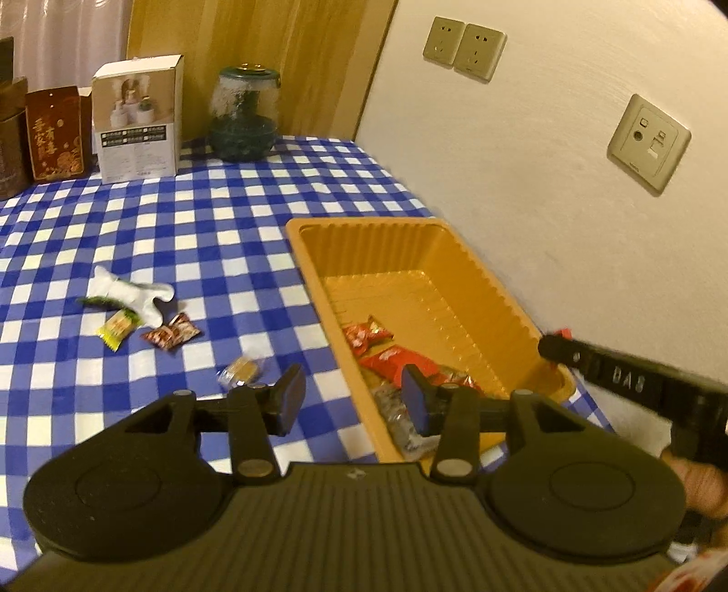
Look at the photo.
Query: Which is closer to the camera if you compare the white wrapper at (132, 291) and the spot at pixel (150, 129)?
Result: the white wrapper at (132, 291)
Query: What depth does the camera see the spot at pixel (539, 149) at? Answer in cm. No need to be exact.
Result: 38 centimetres
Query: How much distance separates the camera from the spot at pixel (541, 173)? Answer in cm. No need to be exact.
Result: 38 centimetres
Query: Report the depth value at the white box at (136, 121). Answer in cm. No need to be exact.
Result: 38 centimetres
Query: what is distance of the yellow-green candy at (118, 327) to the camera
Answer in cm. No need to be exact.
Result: 26 centimetres
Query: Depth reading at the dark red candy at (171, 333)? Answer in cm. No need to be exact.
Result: 27 centimetres
